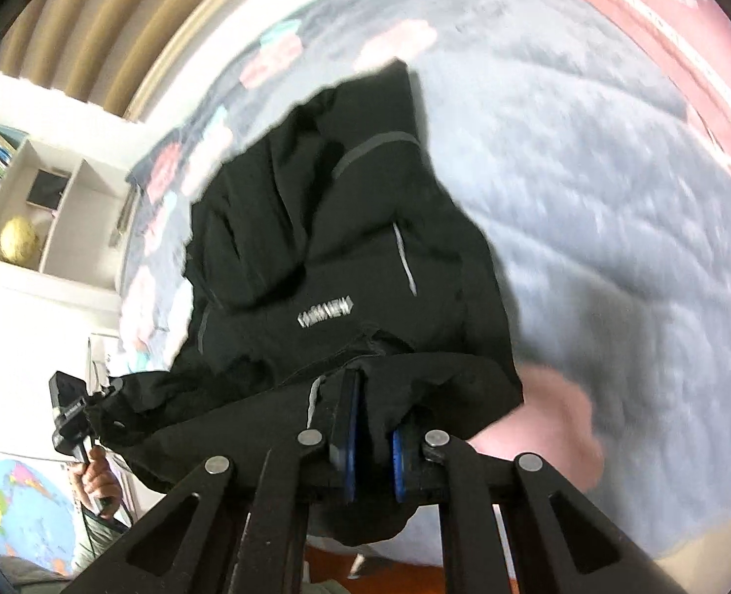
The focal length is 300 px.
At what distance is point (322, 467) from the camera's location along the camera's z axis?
0.068m

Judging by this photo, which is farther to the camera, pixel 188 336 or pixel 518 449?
pixel 188 336

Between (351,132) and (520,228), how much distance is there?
9.37 inches

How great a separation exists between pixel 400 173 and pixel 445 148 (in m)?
0.055

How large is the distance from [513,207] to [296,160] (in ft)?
0.818

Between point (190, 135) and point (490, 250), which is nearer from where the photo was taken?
point (490, 250)

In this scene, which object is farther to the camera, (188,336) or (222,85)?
(222,85)

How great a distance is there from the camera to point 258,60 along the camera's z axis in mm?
623

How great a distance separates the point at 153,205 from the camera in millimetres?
918

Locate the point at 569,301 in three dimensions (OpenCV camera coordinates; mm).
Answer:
(160, 3, 201)

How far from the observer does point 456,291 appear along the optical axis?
0.240 meters

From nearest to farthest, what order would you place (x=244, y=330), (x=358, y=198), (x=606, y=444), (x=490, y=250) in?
(x=606, y=444) < (x=490, y=250) < (x=358, y=198) < (x=244, y=330)

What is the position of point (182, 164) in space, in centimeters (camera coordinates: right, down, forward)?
(-60.4, -43.7, 80.7)

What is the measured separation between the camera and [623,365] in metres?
0.165

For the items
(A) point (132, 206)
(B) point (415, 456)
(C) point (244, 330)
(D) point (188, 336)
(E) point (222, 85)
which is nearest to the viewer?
(B) point (415, 456)

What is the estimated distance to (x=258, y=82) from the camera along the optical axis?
1.983 ft

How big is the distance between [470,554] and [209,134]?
943 millimetres

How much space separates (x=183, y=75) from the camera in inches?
26.61

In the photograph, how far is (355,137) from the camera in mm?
339

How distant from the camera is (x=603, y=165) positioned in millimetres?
176

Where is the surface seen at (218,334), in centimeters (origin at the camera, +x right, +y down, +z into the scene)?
(-21.8, 5.4, 41.5)

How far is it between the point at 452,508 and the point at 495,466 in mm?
22

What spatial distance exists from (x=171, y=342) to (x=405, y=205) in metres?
0.541
